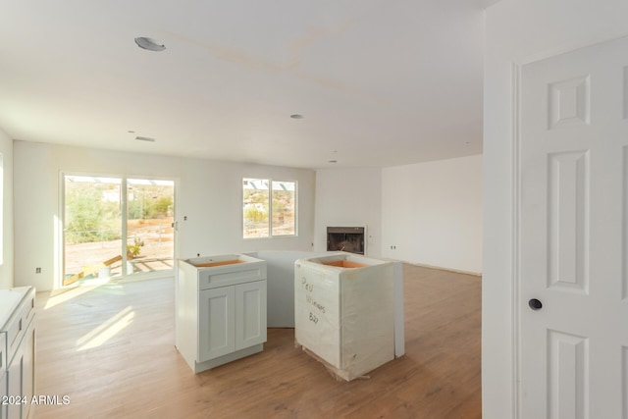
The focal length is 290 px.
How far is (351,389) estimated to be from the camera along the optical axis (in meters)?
2.22

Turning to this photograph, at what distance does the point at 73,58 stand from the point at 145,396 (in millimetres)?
2487

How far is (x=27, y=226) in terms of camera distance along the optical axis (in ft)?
15.1

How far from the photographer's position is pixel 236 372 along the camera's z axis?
244cm

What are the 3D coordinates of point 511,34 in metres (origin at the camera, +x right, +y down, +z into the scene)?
(1.00, -0.89, 1.45)

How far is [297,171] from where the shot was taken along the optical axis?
767 centimetres

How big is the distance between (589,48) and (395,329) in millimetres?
2329

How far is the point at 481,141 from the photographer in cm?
452

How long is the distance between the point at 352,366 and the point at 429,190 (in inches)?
203

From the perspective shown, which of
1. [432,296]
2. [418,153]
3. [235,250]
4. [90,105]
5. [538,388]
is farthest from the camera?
[235,250]

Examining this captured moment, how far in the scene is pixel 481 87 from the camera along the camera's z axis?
2.51m

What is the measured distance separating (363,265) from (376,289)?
35 centimetres

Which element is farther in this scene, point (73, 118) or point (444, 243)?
point (444, 243)

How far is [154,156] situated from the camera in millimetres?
5672

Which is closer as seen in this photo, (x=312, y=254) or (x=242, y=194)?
(x=312, y=254)

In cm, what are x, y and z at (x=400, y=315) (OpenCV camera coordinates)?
(81, 99, 268)

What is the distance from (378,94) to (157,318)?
12.0 feet

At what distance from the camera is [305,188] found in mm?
7812

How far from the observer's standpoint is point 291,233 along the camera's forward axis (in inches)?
304

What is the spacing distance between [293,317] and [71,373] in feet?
6.69

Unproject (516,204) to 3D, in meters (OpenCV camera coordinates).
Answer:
(1.00, -0.02, 1.41)

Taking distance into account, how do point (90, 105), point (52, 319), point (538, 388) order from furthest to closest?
point (52, 319) > point (90, 105) > point (538, 388)

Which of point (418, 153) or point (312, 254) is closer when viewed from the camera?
point (312, 254)
